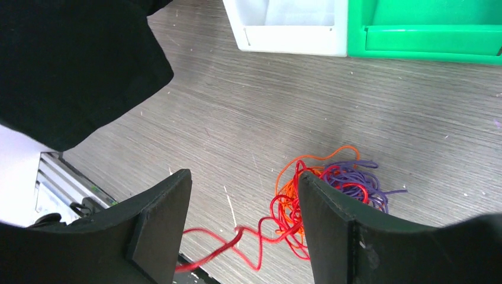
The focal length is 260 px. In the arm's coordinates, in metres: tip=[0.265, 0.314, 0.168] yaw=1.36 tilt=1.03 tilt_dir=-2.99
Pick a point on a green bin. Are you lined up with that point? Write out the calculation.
Green bin: at (426, 35)
Spot straight below the gripper: (315, 168)
Gap right in the picture ≈ 0.102 m
Gap up in the picture ≈ 0.103 m
Picture right, in the arm's axes = (cos(yaw), sin(yaw)) = (cos(1.36), sin(1.36)) = (0.209, 0.978)
Picture up, in the arm's axes = (-sin(yaw), cos(yaw)) = (-0.978, 0.209)
Move = gap right · picture right + gap up · picture up = 0.102 · (0.209, 0.978) + 0.103 · (-0.978, 0.209) = (-0.079, 0.121) m
Target = tip + move = (0.265, 0.314) + (-0.079, 0.121) = (0.186, 0.435) m
Length of the move = √((-0.079)² + 0.121²) = 0.145 m
Lined up (within 0.02 m)? 0.145 ≥ 0.02, so no
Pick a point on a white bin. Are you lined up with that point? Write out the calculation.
White bin: at (290, 36)
Spot straight below the gripper: (315, 168)
Gap right in the picture ≈ -0.009 m
Gap up in the picture ≈ 0.130 m
Picture right, in the arm's axes = (cos(yaw), sin(yaw)) = (cos(1.36), sin(1.36)) = (0.209, 0.978)
Picture up, in the arm's axes = (-sin(yaw), cos(yaw)) = (-0.978, 0.209)
Move = gap right · picture right + gap up · picture up = -0.009 · (0.209, 0.978) + 0.130 · (-0.978, 0.209) = (-0.129, 0.018) m
Target = tip + move = (0.265, 0.314) + (-0.129, 0.018) = (0.136, 0.332) m
Length of the move = √((-0.129)² + 0.018²) = 0.130 m
Lined up (within 0.02 m)? 0.130 ≥ 0.02, so no
